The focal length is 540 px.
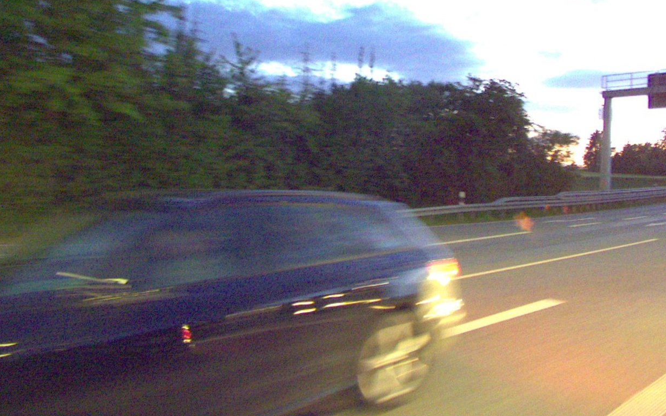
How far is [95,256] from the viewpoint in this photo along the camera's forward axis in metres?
3.78

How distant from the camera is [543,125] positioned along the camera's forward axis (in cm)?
3224

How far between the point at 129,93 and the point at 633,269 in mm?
16958

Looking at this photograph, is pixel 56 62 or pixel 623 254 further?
pixel 56 62

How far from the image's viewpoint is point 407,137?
2898 centimetres

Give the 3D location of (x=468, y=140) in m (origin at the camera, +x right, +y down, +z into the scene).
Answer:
(7.65, -3.69, 31.18)

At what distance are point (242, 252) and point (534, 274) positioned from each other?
6.29 metres

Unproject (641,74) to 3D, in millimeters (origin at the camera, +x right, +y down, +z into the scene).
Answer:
(19994, -8439, 36413)

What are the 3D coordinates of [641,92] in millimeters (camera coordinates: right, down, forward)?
(20202, -7364, 36833)

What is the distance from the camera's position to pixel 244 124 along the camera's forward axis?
23.3 metres

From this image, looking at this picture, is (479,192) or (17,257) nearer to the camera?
(17,257)

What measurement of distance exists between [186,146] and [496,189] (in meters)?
19.7

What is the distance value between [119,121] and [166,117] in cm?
240

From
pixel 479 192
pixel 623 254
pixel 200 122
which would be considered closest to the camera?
pixel 623 254

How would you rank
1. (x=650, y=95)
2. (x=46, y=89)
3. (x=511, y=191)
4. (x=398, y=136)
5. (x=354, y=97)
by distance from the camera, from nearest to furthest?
(x=46, y=89), (x=354, y=97), (x=398, y=136), (x=511, y=191), (x=650, y=95)

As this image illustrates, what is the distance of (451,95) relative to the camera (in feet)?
103

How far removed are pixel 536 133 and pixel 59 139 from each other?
3021 centimetres

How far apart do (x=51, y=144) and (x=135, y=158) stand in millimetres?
2861

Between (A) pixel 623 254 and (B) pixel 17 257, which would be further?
(A) pixel 623 254

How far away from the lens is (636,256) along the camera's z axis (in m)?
11.5

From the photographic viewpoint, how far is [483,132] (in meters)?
30.9

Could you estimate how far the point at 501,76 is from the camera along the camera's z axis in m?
33.3

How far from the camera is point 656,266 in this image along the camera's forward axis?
10.2 metres
